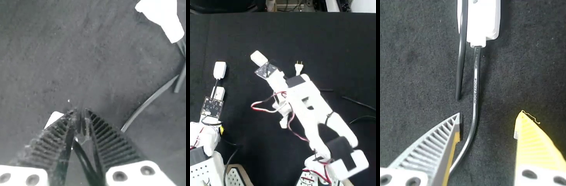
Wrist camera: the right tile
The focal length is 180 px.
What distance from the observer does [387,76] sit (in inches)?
6.87

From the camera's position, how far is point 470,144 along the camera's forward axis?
0.143 meters

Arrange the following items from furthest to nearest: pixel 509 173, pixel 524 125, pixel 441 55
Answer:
pixel 441 55, pixel 509 173, pixel 524 125

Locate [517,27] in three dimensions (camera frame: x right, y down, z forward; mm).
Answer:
(34, -50, 136)

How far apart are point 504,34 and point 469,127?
0.258ft

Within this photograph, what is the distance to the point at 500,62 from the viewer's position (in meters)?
0.138

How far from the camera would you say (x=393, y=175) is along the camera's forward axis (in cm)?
7.1

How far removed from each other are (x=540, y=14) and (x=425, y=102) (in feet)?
0.384

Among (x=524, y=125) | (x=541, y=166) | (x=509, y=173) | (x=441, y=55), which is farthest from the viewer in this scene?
(x=441, y=55)

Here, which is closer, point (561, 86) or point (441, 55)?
point (561, 86)

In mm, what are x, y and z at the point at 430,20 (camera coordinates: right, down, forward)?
(-39, -67, 162)

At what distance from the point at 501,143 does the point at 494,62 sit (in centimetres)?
6.3

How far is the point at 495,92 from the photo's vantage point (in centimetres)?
13.8

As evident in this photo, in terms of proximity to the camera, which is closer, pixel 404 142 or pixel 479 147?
pixel 479 147

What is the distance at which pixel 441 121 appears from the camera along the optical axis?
153mm

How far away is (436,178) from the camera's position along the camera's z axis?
0.246 feet

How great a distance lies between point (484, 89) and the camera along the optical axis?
141 millimetres

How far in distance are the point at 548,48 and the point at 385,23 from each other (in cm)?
15.7

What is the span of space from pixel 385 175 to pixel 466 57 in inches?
4.07

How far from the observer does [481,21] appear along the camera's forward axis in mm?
126

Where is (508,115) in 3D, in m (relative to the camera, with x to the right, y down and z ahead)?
(0.027, 0.017, 0.134)

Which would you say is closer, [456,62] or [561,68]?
[561,68]
